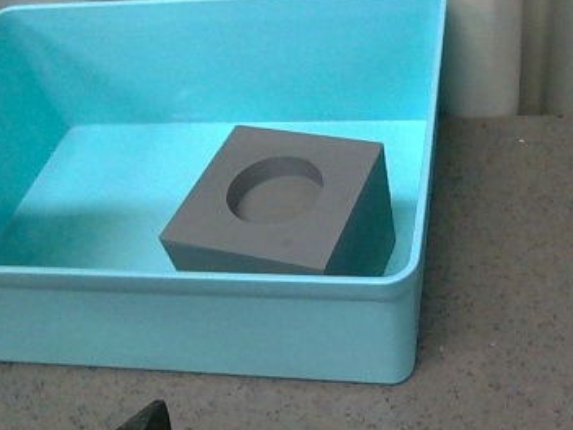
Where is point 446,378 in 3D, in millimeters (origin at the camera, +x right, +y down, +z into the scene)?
(84, 86, 328)

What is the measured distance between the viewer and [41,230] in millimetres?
480

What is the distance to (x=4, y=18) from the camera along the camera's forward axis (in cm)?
49.4

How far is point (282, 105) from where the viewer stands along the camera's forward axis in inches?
19.53

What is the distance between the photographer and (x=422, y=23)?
42.4 centimetres

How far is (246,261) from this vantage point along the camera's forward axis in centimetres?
31.1

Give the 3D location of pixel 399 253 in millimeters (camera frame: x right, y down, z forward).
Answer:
(69, 23, 390)

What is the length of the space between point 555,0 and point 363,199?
0.236m

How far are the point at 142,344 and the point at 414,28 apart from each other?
0.855 feet

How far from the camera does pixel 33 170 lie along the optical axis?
51.8cm

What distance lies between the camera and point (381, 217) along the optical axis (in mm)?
359

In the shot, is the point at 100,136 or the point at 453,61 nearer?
the point at 453,61

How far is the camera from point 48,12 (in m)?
0.484

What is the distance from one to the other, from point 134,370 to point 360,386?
13.1cm

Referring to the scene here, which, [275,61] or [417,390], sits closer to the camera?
[417,390]

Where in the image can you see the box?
(176, 323)

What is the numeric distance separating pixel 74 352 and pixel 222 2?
24.2 cm

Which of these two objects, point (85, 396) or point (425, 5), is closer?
point (85, 396)
